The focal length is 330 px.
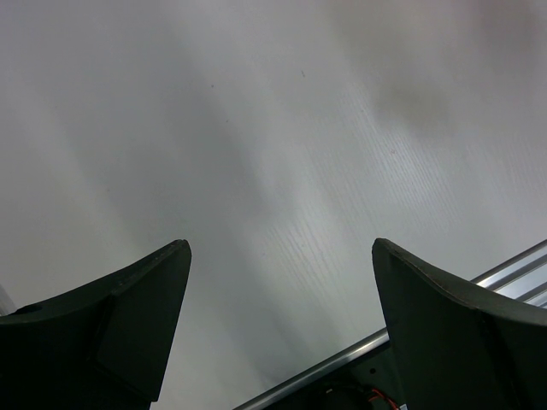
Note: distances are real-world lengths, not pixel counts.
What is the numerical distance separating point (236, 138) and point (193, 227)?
0.309 ft

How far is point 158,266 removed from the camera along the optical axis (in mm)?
111

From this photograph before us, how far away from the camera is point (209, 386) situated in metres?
0.345

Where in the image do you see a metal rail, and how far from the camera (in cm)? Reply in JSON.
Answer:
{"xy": [513, 269], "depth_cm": 36.0}

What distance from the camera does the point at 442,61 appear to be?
0.323 metres

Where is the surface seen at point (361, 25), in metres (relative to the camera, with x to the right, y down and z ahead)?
(0.079, -0.170, 0.311)

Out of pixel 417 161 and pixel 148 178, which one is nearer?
pixel 148 178

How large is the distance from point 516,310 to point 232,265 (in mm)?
279

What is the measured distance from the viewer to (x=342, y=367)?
353mm

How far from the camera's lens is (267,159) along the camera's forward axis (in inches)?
12.58

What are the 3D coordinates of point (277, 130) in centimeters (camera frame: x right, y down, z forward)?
(-0.1, -7.1, 31.7)

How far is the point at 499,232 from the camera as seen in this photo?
35.3 cm

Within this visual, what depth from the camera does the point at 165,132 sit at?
0.308 m

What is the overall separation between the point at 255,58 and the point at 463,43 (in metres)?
0.204

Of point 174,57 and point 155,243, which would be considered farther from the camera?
point 155,243

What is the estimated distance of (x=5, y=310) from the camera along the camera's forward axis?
0.316 metres

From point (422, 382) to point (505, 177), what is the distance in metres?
0.327

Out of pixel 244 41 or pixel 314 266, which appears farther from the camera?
pixel 314 266
